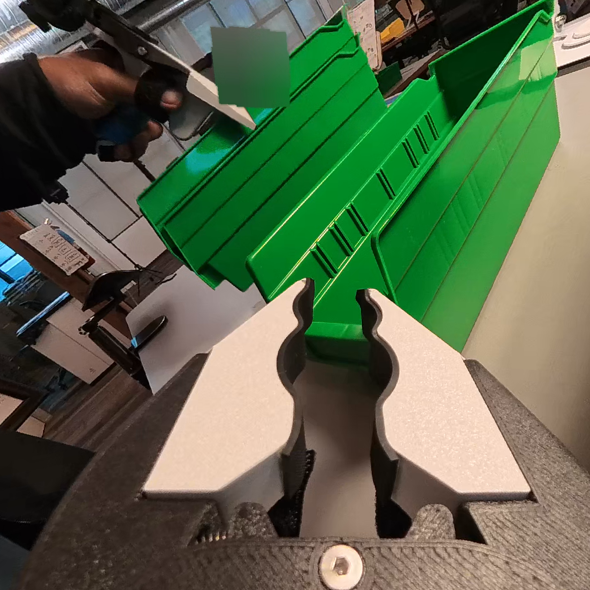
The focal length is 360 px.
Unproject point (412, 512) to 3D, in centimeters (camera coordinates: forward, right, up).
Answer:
(6.9, 2.4, -4.5)

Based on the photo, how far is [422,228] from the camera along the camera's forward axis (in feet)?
0.56

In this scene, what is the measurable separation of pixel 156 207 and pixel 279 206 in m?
0.11

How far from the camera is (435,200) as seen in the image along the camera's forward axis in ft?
0.58

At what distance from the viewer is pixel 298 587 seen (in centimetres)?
4.6

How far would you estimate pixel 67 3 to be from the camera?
1.118 ft

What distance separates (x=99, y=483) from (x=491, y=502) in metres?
0.07

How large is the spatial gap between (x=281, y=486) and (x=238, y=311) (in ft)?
1.30

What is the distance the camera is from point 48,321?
365.1 cm

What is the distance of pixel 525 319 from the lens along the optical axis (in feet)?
0.61

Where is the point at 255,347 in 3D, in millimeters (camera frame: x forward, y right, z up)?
(99, -10, -14)

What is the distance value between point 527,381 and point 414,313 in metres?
0.06

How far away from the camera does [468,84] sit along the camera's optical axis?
1.057ft

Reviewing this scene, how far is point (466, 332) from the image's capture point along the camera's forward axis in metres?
0.20

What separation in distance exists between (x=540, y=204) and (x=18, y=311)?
17.689 feet

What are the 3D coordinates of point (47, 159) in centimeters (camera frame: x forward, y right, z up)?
(37.7, -22.2, 12.2)

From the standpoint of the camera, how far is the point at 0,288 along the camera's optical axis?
4.81 metres
